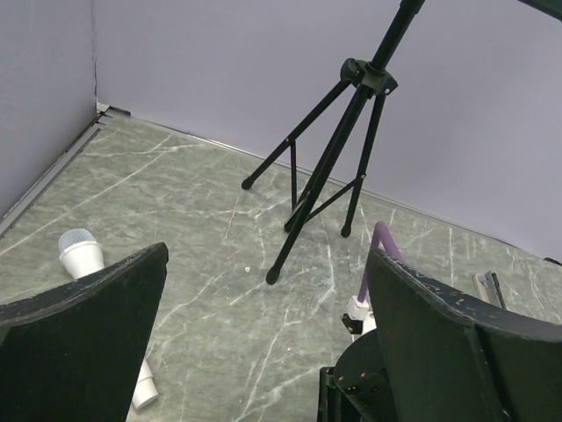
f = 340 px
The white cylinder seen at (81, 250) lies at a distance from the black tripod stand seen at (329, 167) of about 32.9 cm.
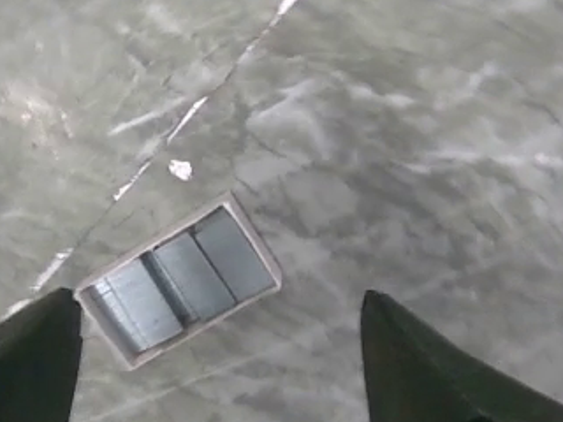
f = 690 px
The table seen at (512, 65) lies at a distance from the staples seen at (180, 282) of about 11.4 cm.
